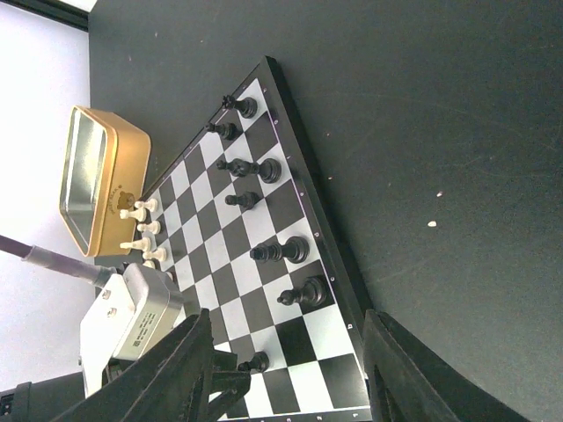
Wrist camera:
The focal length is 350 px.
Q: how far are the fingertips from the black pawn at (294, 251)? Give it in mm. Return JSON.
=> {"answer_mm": 145}
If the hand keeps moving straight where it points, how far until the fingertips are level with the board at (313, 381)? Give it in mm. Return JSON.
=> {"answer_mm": 92}
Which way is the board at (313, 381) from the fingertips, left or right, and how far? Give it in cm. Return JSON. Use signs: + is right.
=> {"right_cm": 2.0}
